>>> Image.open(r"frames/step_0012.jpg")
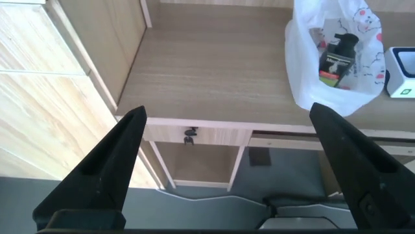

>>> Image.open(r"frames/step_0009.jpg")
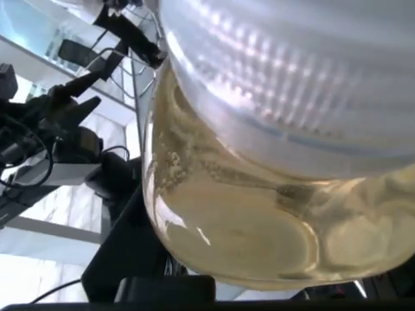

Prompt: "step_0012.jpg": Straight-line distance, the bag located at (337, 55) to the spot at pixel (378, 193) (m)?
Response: 0.472

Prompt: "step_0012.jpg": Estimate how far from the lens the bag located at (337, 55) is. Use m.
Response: 0.459

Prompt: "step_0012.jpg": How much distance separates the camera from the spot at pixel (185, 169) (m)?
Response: 1.040

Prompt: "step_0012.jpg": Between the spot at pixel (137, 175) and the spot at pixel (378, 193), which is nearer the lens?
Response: spot at pixel (378, 193)

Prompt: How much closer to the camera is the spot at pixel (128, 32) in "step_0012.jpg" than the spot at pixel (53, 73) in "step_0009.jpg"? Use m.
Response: 1.999

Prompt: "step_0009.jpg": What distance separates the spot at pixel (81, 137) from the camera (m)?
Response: 0.527

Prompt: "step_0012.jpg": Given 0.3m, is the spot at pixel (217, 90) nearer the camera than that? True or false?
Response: false

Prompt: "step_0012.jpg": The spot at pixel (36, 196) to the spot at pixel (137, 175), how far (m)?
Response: 0.671

